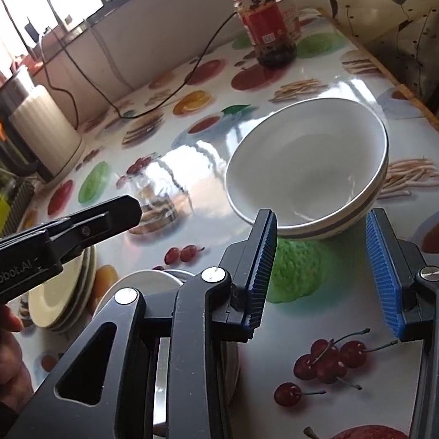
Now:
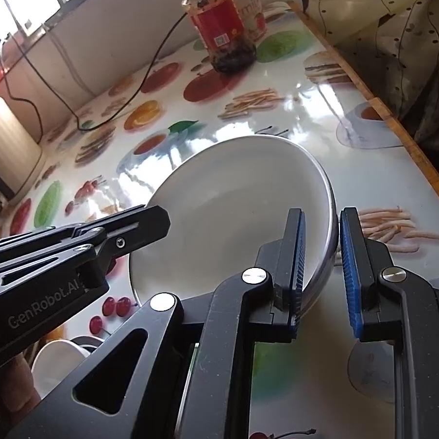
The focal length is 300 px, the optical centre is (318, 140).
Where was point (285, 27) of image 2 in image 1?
[319, 30]
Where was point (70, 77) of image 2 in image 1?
[109, 71]
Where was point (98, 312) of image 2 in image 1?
[160, 263]
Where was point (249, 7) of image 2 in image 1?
[288, 11]
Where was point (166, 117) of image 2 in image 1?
[217, 103]
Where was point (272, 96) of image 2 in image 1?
[316, 84]
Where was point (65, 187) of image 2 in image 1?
[114, 165]
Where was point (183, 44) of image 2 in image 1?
[223, 43]
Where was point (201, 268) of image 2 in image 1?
[281, 195]
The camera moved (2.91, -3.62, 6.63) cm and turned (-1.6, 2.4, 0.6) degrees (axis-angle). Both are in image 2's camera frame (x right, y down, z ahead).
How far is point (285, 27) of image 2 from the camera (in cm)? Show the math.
Match in image 1: (319, 30)
Lens distortion: too large to triangulate
Estimated depth ~ 44.8 cm
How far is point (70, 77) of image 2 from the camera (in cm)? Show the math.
Match in image 1: (109, 71)
Lens distortion: too large to triangulate
Estimated depth ~ 49.1 cm
